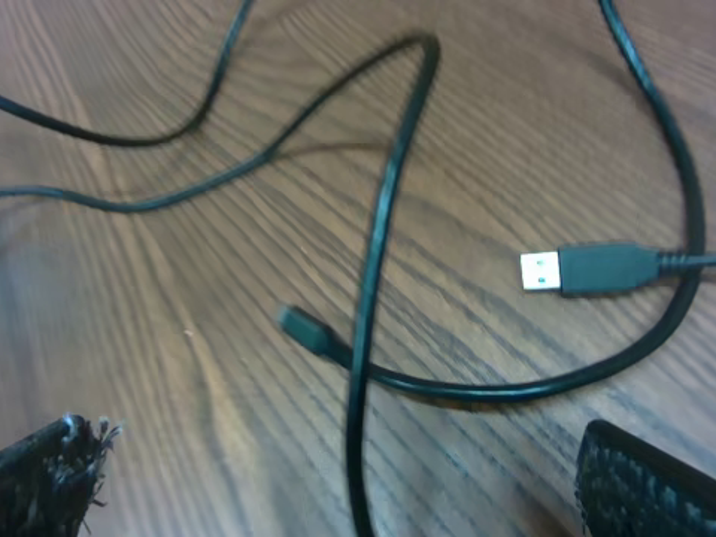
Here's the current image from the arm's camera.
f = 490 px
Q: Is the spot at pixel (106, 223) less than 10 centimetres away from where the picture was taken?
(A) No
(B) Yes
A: A
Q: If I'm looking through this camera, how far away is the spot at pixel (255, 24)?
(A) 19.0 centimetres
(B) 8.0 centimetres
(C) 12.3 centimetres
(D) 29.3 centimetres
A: D
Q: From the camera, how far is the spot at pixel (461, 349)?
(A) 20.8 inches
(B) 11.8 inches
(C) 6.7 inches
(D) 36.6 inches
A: C
